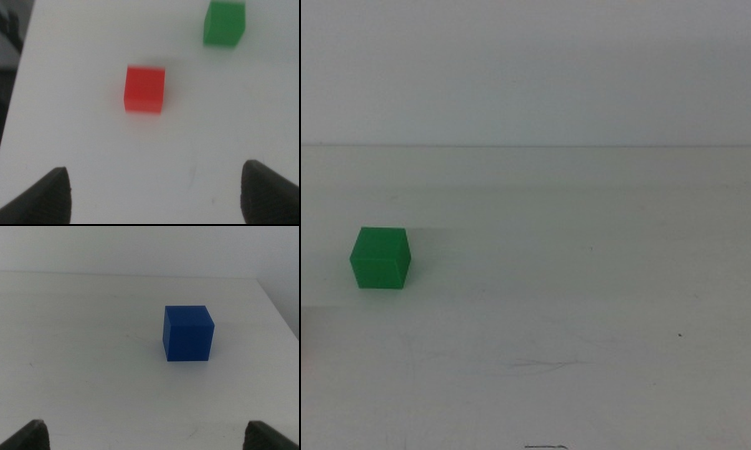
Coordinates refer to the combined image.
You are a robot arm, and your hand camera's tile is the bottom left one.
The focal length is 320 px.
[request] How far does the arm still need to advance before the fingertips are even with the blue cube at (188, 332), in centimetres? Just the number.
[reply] 26.3
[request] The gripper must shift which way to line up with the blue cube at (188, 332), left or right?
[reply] right
